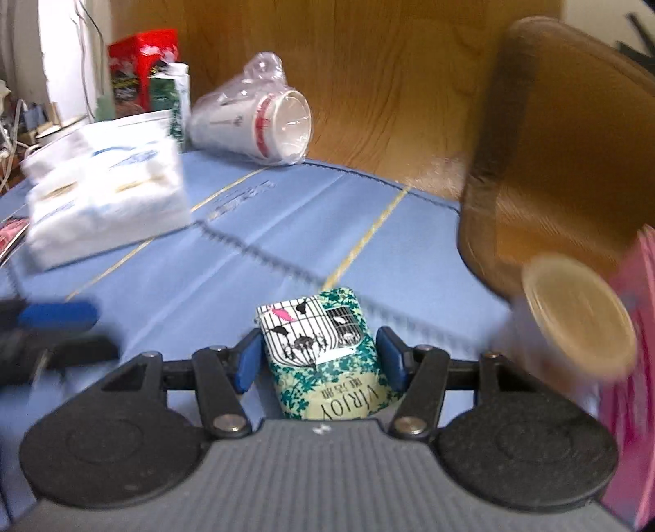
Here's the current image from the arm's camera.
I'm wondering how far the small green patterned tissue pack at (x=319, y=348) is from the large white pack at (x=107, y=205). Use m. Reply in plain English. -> About 0.206 meters apart.
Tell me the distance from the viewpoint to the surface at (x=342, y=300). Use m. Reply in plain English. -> Roughly 0.139 meters.
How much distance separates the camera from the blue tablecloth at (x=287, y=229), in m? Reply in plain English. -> Close to 0.251 meters.
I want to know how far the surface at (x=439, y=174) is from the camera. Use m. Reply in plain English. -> It's 0.338 meters away.
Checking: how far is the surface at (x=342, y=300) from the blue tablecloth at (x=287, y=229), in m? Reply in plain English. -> About 0.126 meters apart.
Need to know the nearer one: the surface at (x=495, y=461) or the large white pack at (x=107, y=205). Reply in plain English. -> The surface at (x=495, y=461).
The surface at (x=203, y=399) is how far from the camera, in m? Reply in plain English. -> Depth: 0.065 meters.
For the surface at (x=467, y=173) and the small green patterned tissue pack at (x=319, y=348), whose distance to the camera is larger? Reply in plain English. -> the surface at (x=467, y=173)
